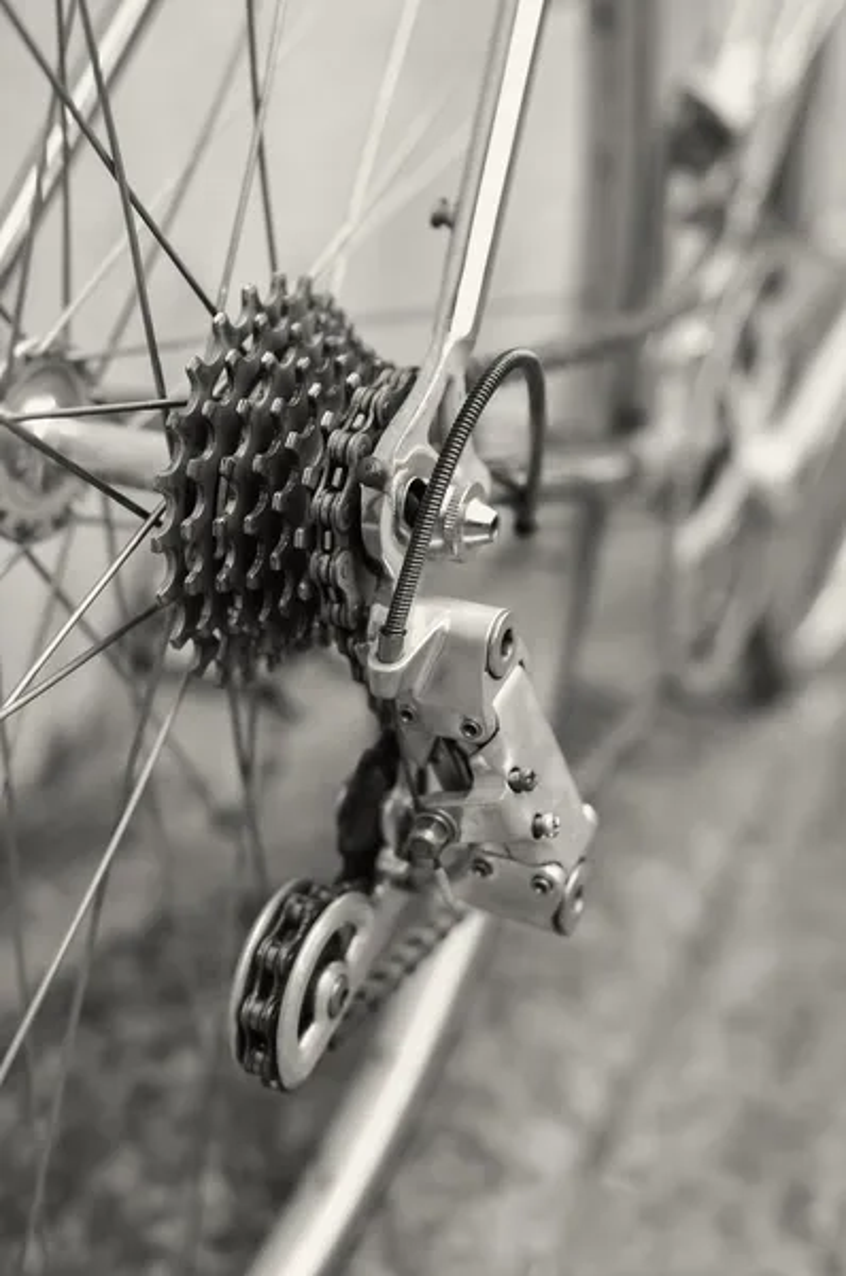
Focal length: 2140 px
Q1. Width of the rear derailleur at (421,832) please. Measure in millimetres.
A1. Probably around 67 mm.

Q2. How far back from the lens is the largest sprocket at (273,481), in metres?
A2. Around 0.509 m.

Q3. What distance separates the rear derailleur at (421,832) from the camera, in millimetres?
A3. It's 540 mm away.

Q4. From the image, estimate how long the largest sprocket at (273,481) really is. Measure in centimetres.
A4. 9.5 cm or so.

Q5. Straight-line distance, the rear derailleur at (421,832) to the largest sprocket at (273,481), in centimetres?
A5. My estimate is 9.8 cm.

